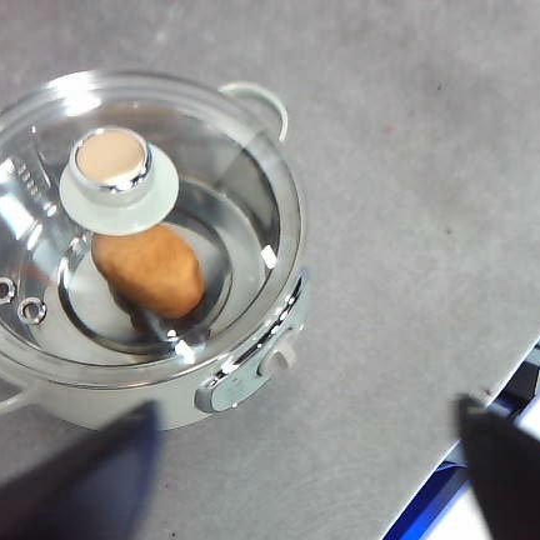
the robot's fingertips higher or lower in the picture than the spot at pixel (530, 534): Higher
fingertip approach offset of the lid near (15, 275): 274 mm
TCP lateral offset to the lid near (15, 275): Left 209 mm
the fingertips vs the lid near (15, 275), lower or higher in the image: Lower
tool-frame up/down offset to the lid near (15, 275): Down 55 mm
